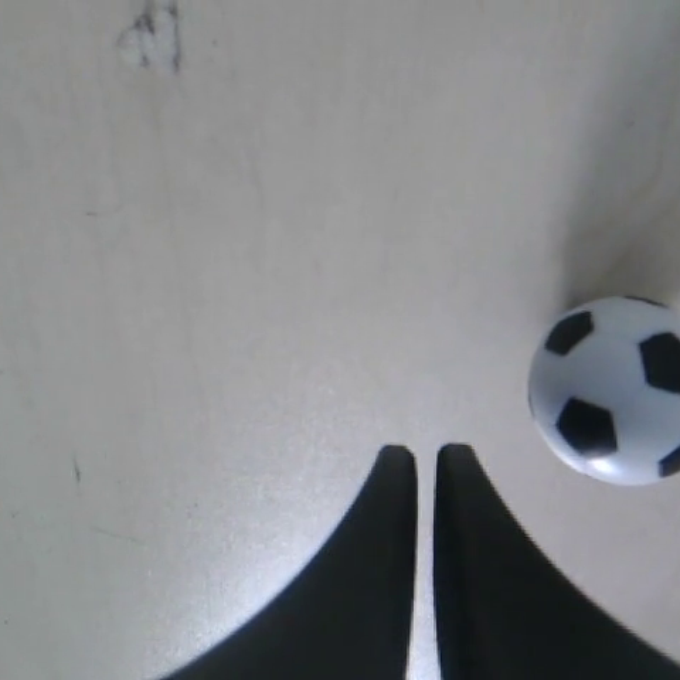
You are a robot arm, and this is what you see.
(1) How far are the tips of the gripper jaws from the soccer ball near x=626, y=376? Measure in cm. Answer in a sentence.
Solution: Measured from the fingertips, the soccer ball near x=626, y=376 is 4.0 centimetres away.
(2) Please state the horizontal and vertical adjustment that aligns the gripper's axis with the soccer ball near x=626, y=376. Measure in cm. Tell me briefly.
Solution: Shift 3.4 centimetres to the right and 2.0 centimetres up.
